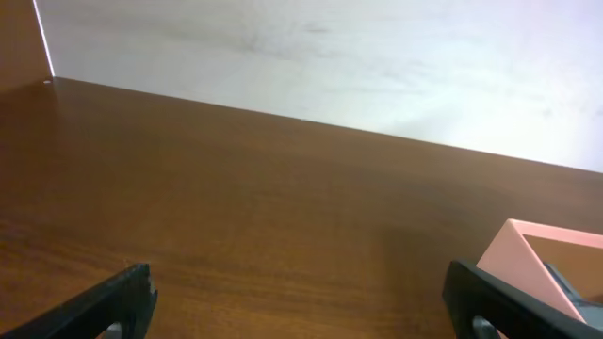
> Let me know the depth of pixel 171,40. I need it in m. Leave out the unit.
0.569
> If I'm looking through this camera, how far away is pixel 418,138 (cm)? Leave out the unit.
62.1
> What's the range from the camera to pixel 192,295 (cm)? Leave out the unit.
26.2
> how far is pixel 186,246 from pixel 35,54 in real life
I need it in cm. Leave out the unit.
56.7
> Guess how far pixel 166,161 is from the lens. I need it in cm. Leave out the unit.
42.8
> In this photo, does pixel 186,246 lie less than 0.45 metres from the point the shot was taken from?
Yes.
